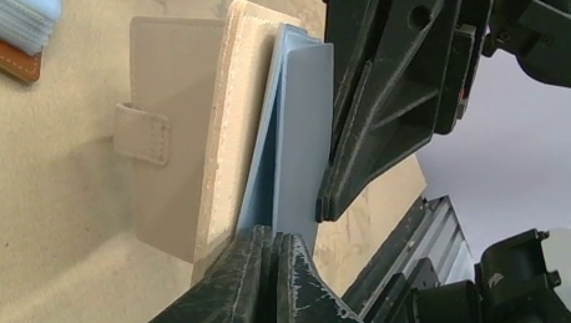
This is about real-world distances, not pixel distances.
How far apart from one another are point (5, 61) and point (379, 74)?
0.533 feet

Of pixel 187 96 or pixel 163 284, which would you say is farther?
pixel 163 284

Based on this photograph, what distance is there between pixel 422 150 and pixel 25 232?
0.646m

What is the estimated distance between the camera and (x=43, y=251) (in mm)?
233

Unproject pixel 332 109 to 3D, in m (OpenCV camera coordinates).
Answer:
(0.017, -0.019, 0.196)

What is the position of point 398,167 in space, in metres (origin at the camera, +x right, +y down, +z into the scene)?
(0.142, 0.008, 0.670)

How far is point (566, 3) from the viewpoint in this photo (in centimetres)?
27.0

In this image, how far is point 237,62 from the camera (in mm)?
134

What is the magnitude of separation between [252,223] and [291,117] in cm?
3.2

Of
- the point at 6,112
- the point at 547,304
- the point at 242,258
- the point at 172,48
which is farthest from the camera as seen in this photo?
the point at 547,304

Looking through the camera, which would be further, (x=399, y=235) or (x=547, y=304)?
(x=399, y=235)

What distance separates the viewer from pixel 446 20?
0.211m

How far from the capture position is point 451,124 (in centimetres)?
24.5

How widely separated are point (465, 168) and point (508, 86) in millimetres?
131

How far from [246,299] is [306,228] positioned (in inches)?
3.85

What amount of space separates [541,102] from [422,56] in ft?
1.837

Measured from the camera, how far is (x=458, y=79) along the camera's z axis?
235 millimetres

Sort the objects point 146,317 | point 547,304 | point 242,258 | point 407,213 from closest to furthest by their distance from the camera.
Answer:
1. point 242,258
2. point 146,317
3. point 547,304
4. point 407,213

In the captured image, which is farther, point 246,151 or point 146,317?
point 146,317

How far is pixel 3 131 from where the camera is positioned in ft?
0.771

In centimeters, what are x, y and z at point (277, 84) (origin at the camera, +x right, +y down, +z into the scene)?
(-0.2, -2.1, 14.4)

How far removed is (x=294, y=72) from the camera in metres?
0.150

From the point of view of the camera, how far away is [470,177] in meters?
0.772
